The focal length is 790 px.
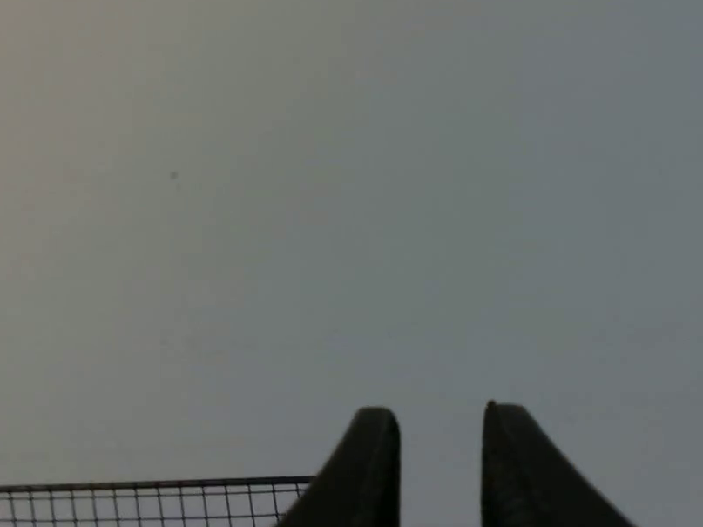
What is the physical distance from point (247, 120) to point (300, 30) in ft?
0.214

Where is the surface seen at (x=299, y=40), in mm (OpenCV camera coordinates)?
(-32, -138, 494)

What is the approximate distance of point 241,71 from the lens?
50.4 centimetres

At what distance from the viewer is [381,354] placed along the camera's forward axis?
522mm

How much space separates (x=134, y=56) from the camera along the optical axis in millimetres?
519

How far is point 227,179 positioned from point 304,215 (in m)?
0.055

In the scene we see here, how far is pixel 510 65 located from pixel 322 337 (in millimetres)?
213

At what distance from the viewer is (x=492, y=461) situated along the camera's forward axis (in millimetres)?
102

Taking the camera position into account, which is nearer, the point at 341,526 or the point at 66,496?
the point at 341,526

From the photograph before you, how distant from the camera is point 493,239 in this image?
0.484 m

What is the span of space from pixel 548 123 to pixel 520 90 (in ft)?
0.086

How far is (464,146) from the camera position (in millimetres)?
477

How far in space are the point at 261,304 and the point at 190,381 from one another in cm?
7.5

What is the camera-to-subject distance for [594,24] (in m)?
0.457

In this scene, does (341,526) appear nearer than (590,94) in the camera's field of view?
Yes

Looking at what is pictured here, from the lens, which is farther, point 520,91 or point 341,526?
point 520,91

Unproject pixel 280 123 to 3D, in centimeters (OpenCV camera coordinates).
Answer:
(-4.5, -8.9, 50.3)

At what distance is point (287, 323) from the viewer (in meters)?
0.533

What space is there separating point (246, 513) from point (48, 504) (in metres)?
0.148

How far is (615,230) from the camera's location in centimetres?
46.9

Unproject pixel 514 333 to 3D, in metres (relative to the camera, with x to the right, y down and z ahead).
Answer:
(0.103, 0.044, 0.495)
